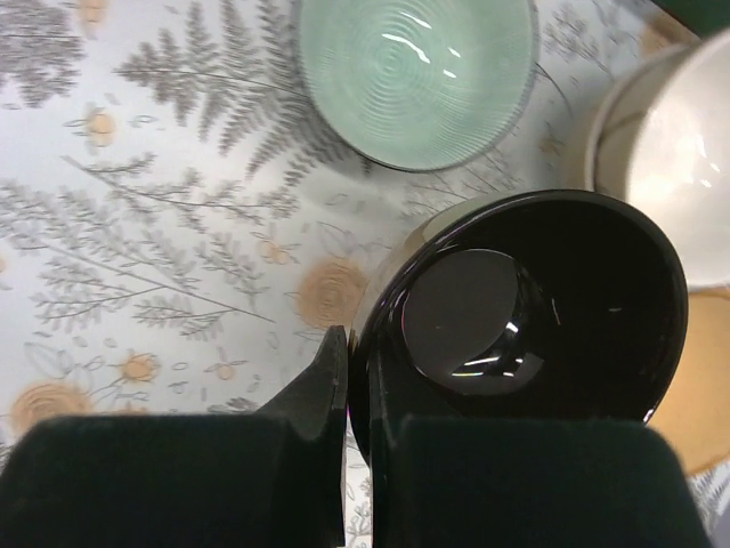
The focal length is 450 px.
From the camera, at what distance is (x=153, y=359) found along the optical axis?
0.834 ft

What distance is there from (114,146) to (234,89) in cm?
6.9

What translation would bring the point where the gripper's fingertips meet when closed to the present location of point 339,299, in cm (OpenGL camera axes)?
(-1.4, 0.7, -12.0)

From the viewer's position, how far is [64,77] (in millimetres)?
221

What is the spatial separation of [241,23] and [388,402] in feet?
0.745

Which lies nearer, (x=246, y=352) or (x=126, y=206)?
(x=126, y=206)

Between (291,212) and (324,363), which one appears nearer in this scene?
(324,363)

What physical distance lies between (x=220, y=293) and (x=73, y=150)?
10.4cm

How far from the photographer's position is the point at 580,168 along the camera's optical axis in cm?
22.6

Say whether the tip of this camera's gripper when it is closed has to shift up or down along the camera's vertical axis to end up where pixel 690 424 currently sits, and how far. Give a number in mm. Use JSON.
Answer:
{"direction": "down", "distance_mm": 67}

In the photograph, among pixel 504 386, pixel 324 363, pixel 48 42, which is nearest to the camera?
pixel 324 363

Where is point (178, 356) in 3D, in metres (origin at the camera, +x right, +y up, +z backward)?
(-0.108, -0.045, -0.257)

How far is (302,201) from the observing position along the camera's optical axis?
255 mm

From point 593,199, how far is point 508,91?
0.369 ft

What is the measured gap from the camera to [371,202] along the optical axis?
0.262m

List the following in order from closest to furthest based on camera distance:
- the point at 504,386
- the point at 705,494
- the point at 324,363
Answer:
the point at 324,363
the point at 504,386
the point at 705,494

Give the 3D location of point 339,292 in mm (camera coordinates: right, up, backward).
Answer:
(-16, -8, -268)

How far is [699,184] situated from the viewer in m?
0.215

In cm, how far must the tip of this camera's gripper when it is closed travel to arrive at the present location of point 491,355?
6.0

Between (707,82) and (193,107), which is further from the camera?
(193,107)

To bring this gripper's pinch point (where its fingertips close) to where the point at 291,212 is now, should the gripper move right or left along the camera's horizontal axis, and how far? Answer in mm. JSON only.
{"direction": "left", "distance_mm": 41}

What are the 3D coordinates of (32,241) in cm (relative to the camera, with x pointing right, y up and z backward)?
(-17.4, 2.0, -23.2)

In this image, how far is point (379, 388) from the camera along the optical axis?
9.0 centimetres

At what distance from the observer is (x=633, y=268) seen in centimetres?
14.4

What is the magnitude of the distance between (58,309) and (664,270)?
27.8 centimetres

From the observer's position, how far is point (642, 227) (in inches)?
5.04
